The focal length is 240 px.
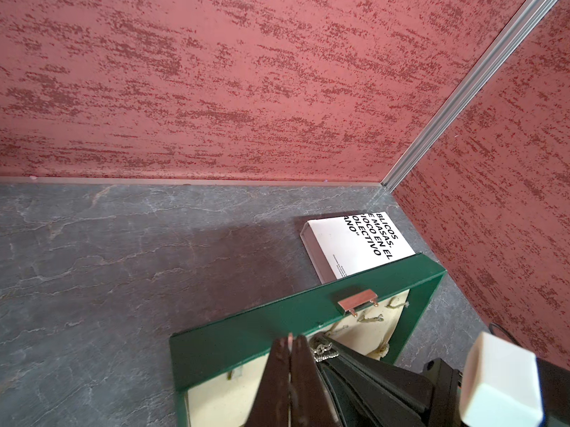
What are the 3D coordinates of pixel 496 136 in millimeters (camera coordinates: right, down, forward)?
(477, -163, 530)

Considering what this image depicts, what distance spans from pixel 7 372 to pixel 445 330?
622mm

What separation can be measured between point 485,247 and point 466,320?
6.89 inches

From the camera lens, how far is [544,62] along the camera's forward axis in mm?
460

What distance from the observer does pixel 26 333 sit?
0.836 ft

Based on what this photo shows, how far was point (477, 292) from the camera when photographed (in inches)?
22.62

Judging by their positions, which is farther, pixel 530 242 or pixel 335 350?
pixel 530 242

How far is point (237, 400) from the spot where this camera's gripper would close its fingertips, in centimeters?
11.3

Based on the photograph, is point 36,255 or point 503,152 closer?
point 36,255

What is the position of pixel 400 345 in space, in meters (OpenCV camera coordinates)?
(0.131, 0.140, 0.269)

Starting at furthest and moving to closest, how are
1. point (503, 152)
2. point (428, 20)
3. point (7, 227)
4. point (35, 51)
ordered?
point (503, 152)
point (428, 20)
point (7, 227)
point (35, 51)

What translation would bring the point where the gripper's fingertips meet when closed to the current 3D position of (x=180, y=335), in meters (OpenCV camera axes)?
(-0.057, 0.010, 0.032)

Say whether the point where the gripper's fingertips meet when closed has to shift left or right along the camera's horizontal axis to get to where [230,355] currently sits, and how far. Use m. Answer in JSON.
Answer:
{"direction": "left", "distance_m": 0.030}

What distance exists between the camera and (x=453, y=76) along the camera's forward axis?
53.8cm

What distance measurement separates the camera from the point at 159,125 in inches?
15.30

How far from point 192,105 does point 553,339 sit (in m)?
0.79

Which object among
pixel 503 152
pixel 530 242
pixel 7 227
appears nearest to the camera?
pixel 7 227

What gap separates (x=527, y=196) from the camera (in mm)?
490

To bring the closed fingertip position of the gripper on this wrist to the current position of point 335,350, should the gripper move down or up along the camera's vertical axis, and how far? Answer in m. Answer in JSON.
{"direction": "down", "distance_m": 0.046}

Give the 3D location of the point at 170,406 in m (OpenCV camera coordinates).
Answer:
(-0.122, 0.193, 0.258)

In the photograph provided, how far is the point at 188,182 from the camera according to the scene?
455mm

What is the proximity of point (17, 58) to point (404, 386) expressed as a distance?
18.96 inches

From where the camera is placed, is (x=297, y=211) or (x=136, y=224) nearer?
(x=136, y=224)

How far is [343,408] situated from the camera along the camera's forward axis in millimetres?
178

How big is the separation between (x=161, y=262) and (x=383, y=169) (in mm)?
636

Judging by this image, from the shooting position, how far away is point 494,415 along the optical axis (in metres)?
0.10

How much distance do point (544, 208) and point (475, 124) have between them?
0.734 feet
